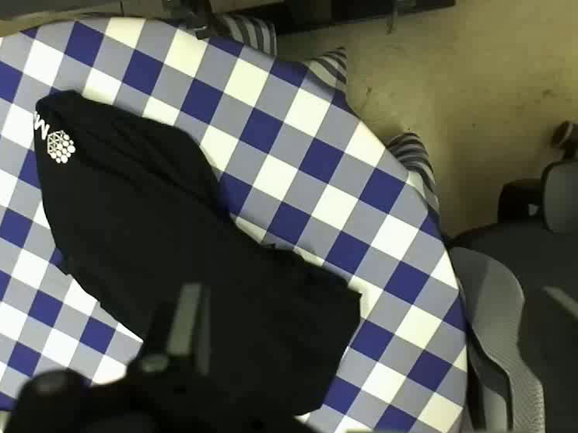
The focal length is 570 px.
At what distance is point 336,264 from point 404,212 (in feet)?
0.35

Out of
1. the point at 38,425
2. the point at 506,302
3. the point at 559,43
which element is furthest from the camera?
the point at 559,43

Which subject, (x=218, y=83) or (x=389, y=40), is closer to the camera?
(x=218, y=83)

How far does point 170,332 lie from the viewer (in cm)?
12.8

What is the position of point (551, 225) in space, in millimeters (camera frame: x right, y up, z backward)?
(352, -13, -794)

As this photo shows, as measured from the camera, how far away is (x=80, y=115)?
703 millimetres

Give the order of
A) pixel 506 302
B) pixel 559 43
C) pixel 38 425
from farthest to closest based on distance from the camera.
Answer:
pixel 559 43 → pixel 506 302 → pixel 38 425

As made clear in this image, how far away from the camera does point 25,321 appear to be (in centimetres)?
79.4

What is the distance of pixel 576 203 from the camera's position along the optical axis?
0.79 metres

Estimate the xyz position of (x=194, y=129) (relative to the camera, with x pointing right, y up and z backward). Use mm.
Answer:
(-120, 110, -723)

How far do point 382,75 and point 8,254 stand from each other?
1.04m

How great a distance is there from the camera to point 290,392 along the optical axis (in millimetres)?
730

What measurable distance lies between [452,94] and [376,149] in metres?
0.87

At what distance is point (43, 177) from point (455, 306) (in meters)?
0.55

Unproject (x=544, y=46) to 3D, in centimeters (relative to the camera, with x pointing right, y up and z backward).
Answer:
(61.5, 41.2, -144.7)

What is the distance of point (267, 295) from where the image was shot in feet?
2.32

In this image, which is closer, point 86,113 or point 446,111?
point 86,113

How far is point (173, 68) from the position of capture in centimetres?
71.4

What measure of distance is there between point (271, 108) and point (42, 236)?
0.36 m

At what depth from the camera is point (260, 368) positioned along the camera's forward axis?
0.72 m

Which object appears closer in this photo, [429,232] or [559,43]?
[429,232]

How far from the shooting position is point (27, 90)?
73.7 cm

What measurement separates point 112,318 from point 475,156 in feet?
3.50
